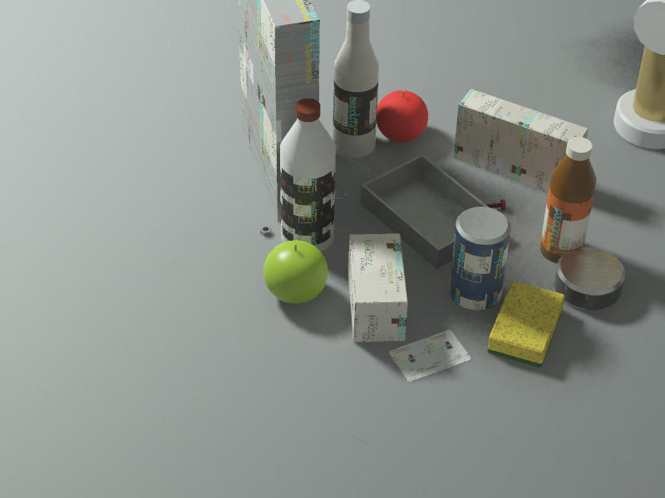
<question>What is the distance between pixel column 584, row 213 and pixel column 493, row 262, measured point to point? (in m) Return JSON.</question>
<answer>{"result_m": 0.15}</answer>
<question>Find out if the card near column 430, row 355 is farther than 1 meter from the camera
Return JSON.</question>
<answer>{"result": true}</answer>
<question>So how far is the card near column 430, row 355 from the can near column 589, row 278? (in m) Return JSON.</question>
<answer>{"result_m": 0.23}</answer>
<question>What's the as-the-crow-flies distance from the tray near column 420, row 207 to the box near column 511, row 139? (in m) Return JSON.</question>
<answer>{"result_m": 0.15}</answer>
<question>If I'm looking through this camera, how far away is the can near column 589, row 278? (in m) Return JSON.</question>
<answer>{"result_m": 1.77}</answer>
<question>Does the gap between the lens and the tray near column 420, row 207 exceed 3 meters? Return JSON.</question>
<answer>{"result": false}</answer>
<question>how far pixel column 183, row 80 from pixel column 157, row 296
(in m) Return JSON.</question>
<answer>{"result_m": 0.44}</answer>
